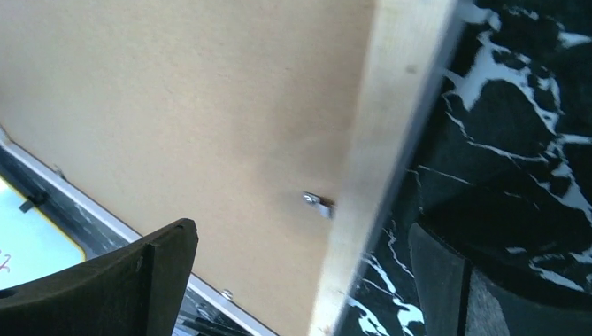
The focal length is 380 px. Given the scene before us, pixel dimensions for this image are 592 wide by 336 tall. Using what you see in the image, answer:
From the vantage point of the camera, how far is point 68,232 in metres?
0.689

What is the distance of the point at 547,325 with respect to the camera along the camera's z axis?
58 mm

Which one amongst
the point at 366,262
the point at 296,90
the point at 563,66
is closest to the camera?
the point at 563,66

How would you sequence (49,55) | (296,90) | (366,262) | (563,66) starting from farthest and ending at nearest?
1. (49,55)
2. (366,262)
3. (296,90)
4. (563,66)

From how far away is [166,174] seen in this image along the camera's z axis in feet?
0.865

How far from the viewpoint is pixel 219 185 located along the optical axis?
0.225 meters

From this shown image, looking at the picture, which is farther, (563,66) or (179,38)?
(179,38)

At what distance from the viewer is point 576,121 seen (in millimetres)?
88

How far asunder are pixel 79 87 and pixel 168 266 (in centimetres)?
18.6

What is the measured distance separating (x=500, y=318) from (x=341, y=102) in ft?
0.263

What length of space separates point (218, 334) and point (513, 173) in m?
0.551

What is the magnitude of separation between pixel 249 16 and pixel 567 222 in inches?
4.64

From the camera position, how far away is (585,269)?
11.1 cm

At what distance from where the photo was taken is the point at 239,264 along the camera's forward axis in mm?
294

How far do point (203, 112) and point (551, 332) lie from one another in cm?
16.2

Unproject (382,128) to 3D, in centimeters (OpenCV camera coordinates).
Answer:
(2.8, -1.3, 12.3)

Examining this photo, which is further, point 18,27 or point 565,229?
point 18,27

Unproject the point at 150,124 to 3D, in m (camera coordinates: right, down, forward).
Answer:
(-0.084, -0.025, 0.228)

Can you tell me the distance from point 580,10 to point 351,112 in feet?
0.221

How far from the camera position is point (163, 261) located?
119 mm

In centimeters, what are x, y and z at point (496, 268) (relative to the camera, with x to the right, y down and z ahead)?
(4.9, 2.4, 8.9)

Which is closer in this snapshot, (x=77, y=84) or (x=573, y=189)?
(x=573, y=189)

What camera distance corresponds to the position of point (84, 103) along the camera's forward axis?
270 mm
